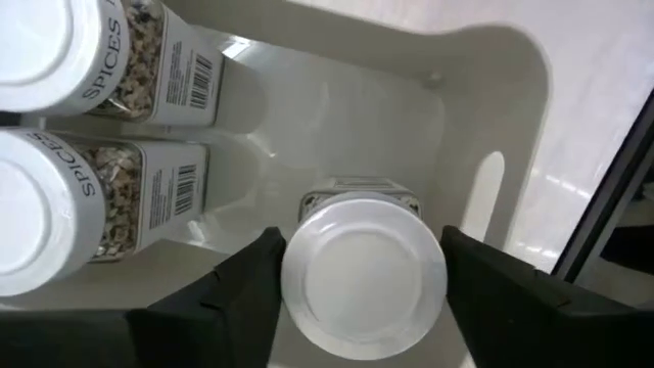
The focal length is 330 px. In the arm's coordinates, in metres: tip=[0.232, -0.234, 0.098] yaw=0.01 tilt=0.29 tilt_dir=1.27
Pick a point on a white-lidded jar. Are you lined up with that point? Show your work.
White-lidded jar: pixel (364, 274)
Where the gripper would land: (360, 244)
Gap right in the image: about -0.003 m
Gap up in the image: about -0.002 m
Image right, in the arm's axes = (cos(yaw), sin(yaw)) = (cos(0.01), sin(0.01)) = (1.000, 0.010)
Image up, in the arm's axes = (-sin(yaw), cos(yaw)) = (-0.010, 1.000)
Move = gap right * image right + gap up * image up = -0.003 * (1.000, 0.010) + (-0.002) * (-0.010, 1.000) = (-0.003, -0.002) m
New position = tip + move = (0.232, -0.234) + (-0.003, -0.002) = (0.229, -0.236) m
Length of the move = sqrt((-0.003)^2 + (-0.002)^2) = 0.004 m
Lined up (within 0.02 m)? 0.004 < 0.02, so yes
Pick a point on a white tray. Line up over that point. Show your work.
White tray: pixel (491, 112)
Where the gripper would land: (360, 244)
Gap right in the image: about 0.063 m
Gap up in the image: about 0.049 m
Image right, in the arm's axes = (cos(yaw), sin(yaw)) = (cos(0.01), sin(0.01)) = (1.000, 0.010)
Image up, in the arm's axes = (-sin(yaw), cos(yaw)) = (-0.010, 1.000)
Move = gap right * image right + gap up * image up = 0.063 * (1.000, 0.010) + 0.049 * (-0.010, 1.000) = (0.063, 0.050) m
New position = tip + move = (0.232, -0.234) + (0.063, 0.050) = (0.295, -0.184) m
Length of the move = sqrt(0.063^2 + 0.050^2) = 0.080 m
Lined up before the move (within 0.02 m)? 0.080 >= 0.02, so no
